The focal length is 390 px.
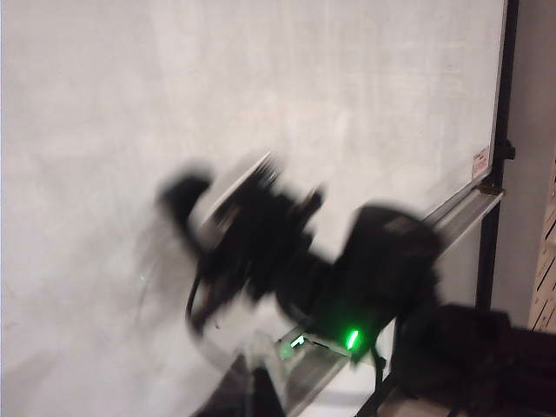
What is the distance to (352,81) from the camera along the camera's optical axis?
0.50m

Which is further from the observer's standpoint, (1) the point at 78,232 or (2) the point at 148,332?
(2) the point at 148,332

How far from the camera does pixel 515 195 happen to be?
1.01m

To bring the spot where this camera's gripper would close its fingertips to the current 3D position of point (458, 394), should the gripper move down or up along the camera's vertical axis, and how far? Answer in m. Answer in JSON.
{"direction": "down", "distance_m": 0.087}

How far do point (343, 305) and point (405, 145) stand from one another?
423 millimetres

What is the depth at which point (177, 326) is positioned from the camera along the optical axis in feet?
1.30

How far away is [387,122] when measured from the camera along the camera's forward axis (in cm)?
58.2

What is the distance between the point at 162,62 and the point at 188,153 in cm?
7.9

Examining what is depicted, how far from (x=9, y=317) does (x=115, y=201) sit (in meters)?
0.11

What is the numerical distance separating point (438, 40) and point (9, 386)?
69.4 cm

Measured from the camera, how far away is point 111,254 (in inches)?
13.01

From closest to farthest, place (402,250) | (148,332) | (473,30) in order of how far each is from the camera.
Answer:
(402,250), (148,332), (473,30)

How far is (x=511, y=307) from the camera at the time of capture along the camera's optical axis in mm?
1143

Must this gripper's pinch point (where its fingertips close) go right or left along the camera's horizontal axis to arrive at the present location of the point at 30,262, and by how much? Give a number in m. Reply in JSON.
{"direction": "left", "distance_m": 0.176}

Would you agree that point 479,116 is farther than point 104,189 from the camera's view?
Yes

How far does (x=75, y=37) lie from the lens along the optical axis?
27.4 centimetres

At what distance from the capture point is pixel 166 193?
352 mm

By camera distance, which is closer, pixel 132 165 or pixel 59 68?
pixel 59 68

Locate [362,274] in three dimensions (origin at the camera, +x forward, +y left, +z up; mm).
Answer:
(268, -52, -44)

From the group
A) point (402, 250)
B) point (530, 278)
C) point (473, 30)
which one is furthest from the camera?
point (530, 278)

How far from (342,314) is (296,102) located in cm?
25.2

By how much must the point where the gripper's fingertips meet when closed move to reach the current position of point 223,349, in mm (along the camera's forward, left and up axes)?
(358, 61, -123)

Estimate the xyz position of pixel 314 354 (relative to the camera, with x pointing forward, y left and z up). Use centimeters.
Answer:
(53.1, -3.9, -19.6)

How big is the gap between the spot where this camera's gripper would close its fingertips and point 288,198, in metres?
0.22

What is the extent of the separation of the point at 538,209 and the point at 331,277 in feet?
3.10

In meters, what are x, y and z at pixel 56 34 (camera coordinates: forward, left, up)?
(0.266, 0.154, 0.118)

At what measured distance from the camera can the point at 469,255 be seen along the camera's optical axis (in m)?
1.04
